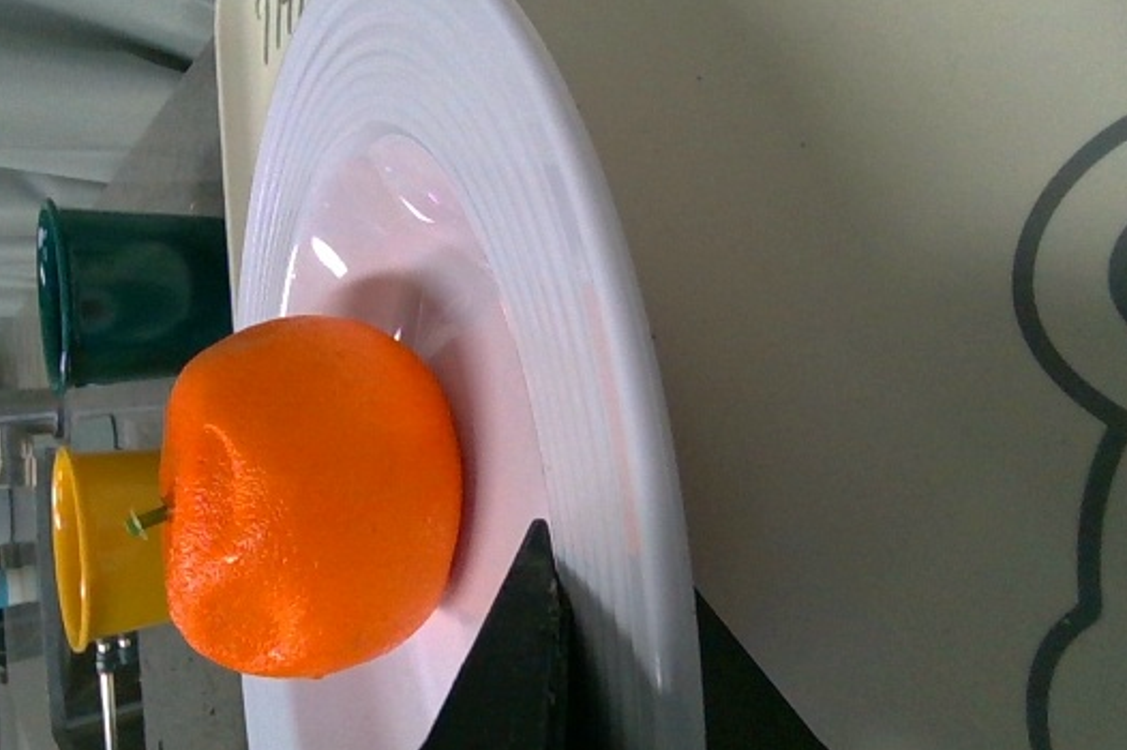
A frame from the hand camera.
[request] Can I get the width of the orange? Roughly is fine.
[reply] Approximately 6 cm.
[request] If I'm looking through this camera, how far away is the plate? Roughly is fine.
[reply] Depth: 7 cm.
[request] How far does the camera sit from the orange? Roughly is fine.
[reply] Roughly 15 cm.
